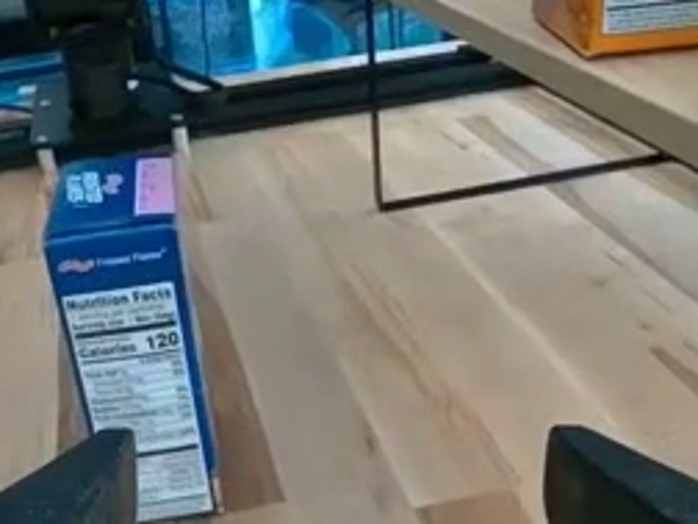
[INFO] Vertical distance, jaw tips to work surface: 16.4 centimetres
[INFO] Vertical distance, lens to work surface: 23.5 centimetres
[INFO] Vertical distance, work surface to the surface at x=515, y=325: 0.0 centimetres
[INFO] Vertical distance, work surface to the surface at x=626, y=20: 16.2 centimetres
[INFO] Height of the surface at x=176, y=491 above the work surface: 1.7 centimetres
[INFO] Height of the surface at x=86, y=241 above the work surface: 12.0 centimetres
